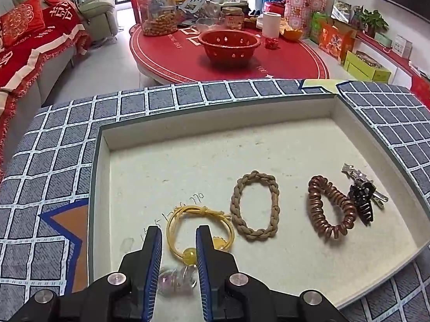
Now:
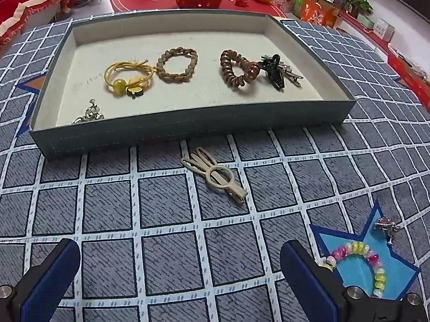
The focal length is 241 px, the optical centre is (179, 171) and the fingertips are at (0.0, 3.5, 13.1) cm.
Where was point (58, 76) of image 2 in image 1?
[100, 225]
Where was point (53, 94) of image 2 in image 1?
[99, 259]
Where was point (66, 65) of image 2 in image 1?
[105, 198]
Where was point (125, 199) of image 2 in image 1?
out of view
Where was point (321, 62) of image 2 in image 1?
[405, 174]
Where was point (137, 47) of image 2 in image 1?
[192, 163]
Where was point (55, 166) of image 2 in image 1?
out of view
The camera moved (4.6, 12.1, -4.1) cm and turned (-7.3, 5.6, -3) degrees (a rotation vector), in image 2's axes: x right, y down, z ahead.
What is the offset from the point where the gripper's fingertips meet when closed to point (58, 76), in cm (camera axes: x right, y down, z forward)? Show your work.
Match in image 1: (100, 225)
Lens distortion: too large to triangulate
Estimated depth ≈ 21.3 cm
Right of the camera ≈ -12.6 cm
Down from the camera ≈ -9.9 cm
Offset = (right, down, depth) − fingertips = (-12.6, -9.9, 21.3) − (0.0, 3.5, 13.1) = (-12.6, -13.4, 8.2) cm
Is that point where the fingertips would close? no
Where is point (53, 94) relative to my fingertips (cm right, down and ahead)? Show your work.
Match in image 1: (99, 259)
Lens distortion: too large to triangulate
Estimated depth ≈ 19.9 cm
Right of the camera ≈ -12.1 cm
Down from the camera ≈ -7.4 cm
Offset = (right, down, depth) − fingertips = (-12.1, -7.4, 19.9) − (0.0, 3.5, 13.1) = (-12.1, -10.9, 6.8) cm
Is that point where the fingertips would close? no
